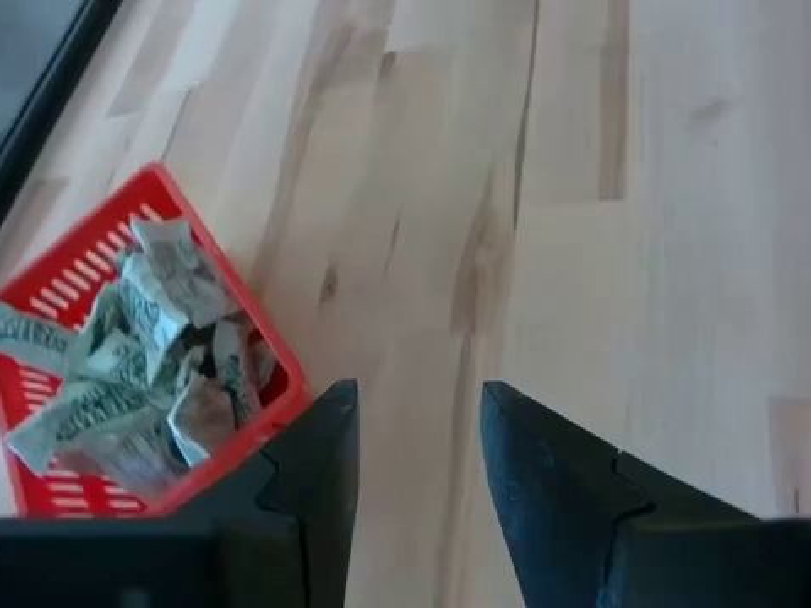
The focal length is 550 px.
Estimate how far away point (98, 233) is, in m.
0.26
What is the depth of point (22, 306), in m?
0.26
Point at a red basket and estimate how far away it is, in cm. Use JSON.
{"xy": [53, 289], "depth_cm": 26.4}
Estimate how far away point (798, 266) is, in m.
0.19
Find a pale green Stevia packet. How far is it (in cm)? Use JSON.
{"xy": [4, 330], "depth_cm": 24.3}
